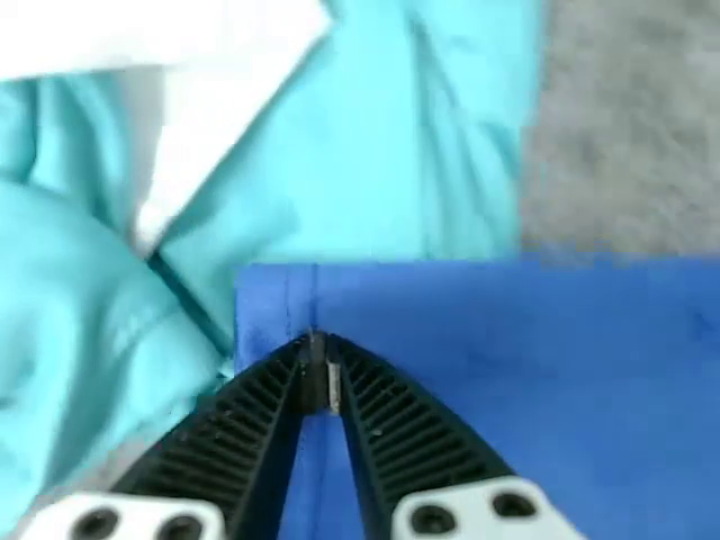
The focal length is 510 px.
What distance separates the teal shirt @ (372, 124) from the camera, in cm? 11.7 centimetres
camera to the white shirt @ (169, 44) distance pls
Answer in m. 0.093 metres
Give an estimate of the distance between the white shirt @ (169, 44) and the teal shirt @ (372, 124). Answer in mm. 46 millimetres
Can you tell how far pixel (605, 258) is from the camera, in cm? 13.0 centimetres
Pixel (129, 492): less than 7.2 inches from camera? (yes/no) Yes
